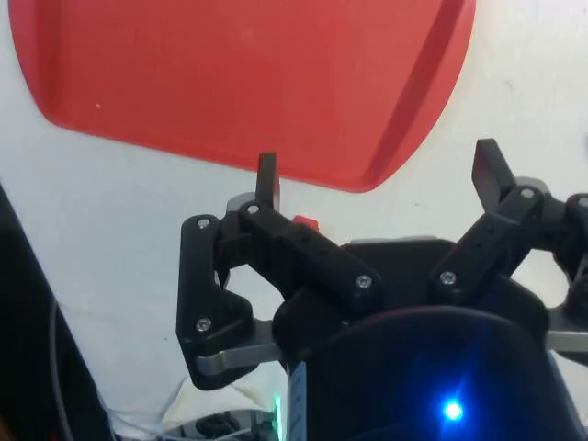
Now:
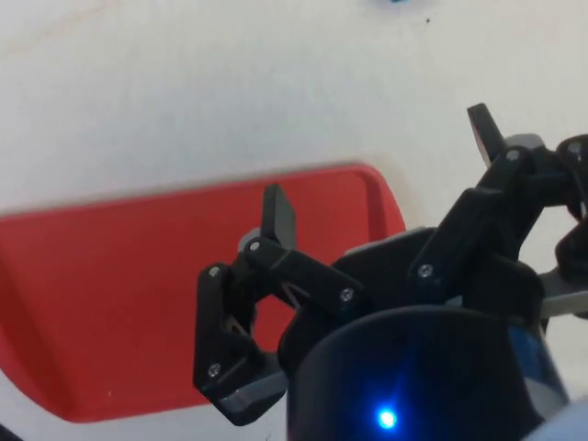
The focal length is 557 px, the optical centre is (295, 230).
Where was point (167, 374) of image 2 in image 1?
[167, 110]
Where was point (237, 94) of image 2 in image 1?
out of view
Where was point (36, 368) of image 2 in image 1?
[42, 33]
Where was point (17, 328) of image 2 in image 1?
out of view
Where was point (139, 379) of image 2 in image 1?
[135, 104]
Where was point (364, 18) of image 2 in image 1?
out of view
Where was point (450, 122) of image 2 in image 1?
out of view
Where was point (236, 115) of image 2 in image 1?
out of view
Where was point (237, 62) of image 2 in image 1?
out of view
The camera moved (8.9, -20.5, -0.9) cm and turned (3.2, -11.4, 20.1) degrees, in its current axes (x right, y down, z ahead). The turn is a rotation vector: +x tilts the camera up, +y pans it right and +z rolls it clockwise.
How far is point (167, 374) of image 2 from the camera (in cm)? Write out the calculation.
In image 1: (167, 110)
Lens distortion: small
Without the rotation = (167, 110) rotated by (-3.2, 11.4, -20.1) degrees = (252, 175)
Disparity in y = 175 - 374 = -199 px
Pixels from centre = 175 - 230 = -55 px
Depth = (focal length × move down - pixels from centre × move ahead) / disparity = (557 × (-20.5) - (-55) × (-0.9)) / (-199) = (-11418.5 - 49.5) / (-199) = -11468 / (-199) = 57.6 cm
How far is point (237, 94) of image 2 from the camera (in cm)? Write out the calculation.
In image 1: out of view, so can't triangulate
Depth by eye ≈ 42.6 cm
